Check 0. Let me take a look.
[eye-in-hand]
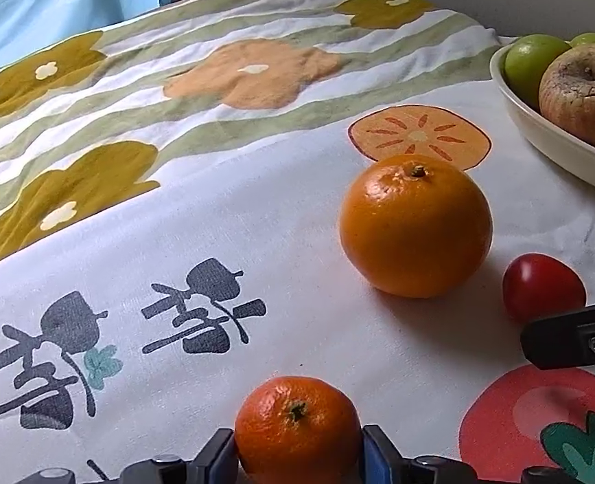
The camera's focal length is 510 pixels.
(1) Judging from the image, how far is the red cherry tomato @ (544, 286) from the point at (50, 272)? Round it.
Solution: about 22 centimeters
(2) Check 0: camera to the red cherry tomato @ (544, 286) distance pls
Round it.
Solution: about 18 centimeters
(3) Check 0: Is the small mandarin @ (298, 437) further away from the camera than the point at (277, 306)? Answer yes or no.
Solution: no
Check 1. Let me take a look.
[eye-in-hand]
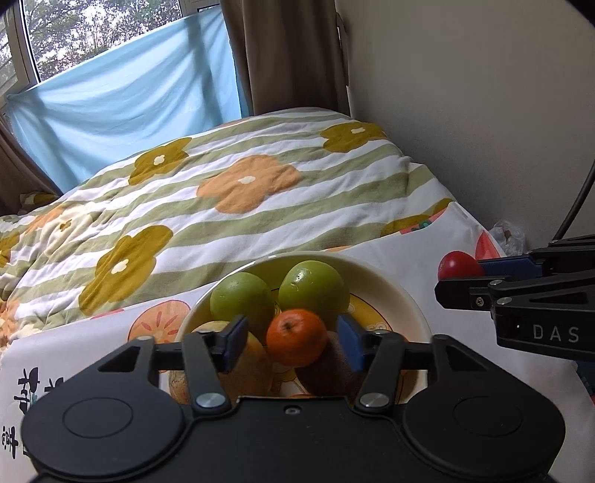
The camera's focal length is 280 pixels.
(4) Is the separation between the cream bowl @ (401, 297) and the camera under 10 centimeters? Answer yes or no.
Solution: no
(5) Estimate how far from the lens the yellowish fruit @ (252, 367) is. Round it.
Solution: about 15 centimeters
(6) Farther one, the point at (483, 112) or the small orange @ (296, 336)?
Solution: the point at (483, 112)
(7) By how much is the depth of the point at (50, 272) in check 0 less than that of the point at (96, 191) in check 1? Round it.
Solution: 67 centimeters
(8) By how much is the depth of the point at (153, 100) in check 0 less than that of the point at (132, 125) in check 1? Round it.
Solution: 38 centimeters
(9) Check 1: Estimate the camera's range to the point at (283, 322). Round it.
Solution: about 15 centimeters
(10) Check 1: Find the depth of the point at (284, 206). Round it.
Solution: about 66 centimeters
